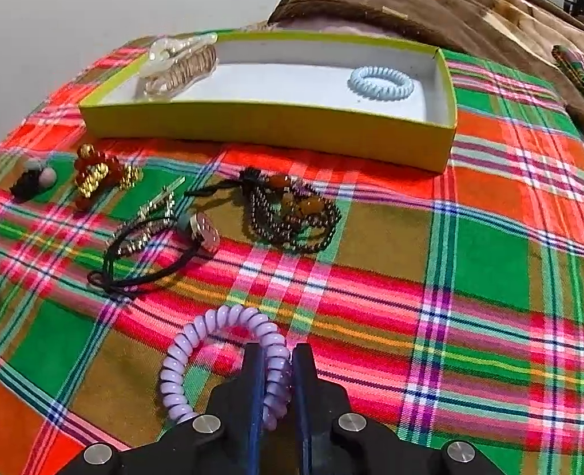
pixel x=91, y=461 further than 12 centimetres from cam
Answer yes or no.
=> no
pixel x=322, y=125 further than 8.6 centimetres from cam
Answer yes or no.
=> yes
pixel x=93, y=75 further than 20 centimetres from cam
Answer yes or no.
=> yes
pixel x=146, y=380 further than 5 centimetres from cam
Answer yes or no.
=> yes
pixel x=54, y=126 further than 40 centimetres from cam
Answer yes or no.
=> no
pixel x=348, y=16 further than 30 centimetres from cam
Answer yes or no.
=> yes
